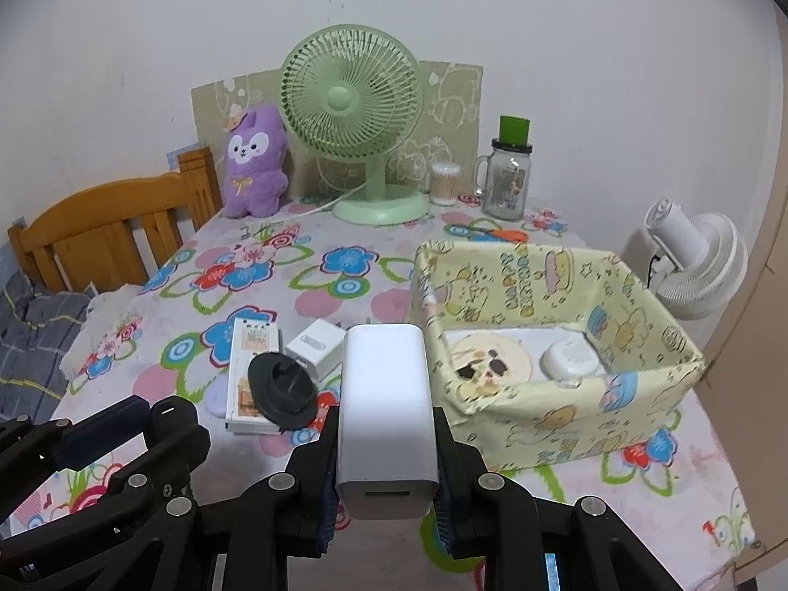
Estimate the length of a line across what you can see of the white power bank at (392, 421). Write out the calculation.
True span ≈ 2.6 cm
Endpoints: (338, 421), (433, 421)
Span in the image = 433 - 338 = 95 px
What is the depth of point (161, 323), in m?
0.353
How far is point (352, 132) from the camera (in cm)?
41.1
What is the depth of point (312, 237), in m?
0.506
